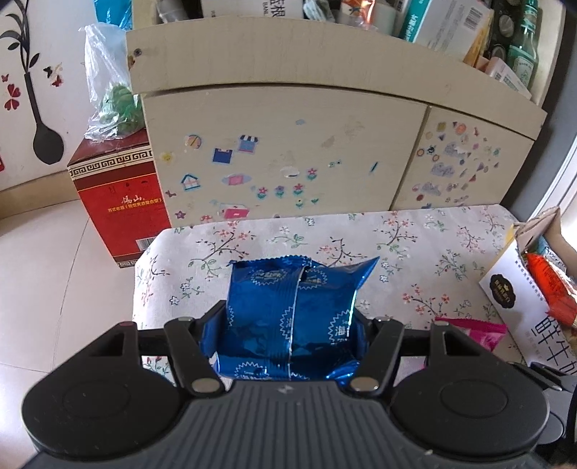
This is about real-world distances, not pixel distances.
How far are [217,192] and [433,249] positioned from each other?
0.257m

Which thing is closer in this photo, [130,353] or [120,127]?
[130,353]

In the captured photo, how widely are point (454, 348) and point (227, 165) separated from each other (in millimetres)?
230

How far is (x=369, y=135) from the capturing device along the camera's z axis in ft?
0.814

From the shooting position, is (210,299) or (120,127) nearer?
(210,299)

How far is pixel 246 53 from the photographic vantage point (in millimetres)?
172

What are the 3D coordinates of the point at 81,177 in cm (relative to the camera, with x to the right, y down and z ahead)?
(-36.8, -10.5, 36.9)

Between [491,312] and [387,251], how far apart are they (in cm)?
14.6

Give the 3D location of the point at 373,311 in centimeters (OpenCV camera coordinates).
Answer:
(7.8, 7.0, 23.0)

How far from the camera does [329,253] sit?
27.8cm

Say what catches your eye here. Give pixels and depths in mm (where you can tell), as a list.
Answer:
- tiled floor [52, 270]
- red carton [118, 195]: 423 mm
- beige cabinet [288, 151]: 246 mm
- floral tablecloth [415, 245]: 296 mm
- shiny blue snack packet [291, 311]: 118 mm

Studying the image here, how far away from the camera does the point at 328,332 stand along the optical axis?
0.114m

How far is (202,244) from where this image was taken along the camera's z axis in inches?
10.63

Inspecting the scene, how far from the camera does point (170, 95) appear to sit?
182 millimetres

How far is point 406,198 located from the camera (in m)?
0.327

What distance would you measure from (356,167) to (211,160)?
149 mm

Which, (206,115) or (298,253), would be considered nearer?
(206,115)

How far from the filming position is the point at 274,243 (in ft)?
0.931
